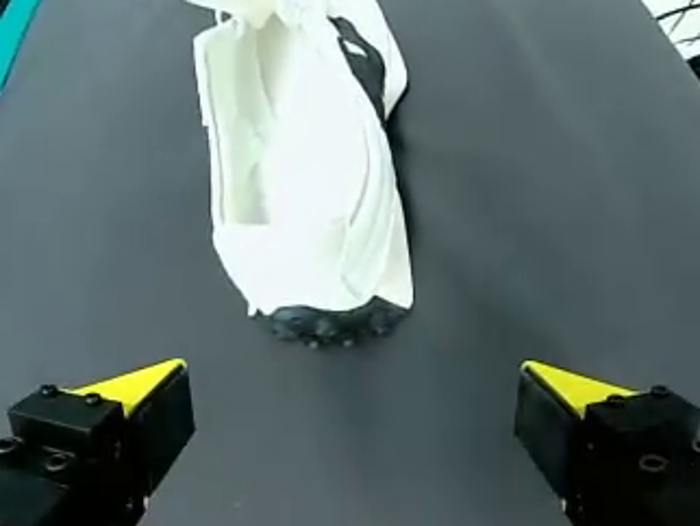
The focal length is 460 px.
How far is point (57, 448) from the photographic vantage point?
6.7 centimetres

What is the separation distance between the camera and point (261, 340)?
0.263 meters

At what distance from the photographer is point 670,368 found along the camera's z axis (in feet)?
0.700

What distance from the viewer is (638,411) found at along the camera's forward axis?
73 millimetres

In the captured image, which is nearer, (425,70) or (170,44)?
(425,70)

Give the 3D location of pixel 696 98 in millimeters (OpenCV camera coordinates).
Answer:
(263, -113, 257)

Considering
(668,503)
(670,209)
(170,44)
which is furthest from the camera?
(170,44)

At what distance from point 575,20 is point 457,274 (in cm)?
23.3

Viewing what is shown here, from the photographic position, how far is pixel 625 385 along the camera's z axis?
217mm

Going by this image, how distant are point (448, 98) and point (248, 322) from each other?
19.6cm

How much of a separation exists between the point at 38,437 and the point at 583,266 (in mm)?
262

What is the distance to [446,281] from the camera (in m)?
0.255

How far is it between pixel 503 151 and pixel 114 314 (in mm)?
280

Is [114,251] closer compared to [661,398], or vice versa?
[661,398]

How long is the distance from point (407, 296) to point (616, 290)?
0.123 metres

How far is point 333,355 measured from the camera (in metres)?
0.253

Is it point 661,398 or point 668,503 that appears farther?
point 661,398

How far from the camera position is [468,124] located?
0.929 feet

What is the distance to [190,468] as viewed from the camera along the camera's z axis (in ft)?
0.804

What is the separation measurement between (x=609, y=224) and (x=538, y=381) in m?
0.187

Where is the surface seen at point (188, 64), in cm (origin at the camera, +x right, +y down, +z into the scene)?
(-14.1, -16.6, 34.9)

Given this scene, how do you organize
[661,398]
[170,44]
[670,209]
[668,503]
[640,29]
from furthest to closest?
[170,44] → [640,29] → [670,209] → [661,398] → [668,503]

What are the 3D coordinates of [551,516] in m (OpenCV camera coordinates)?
(0.105, 0.141, 0.204)
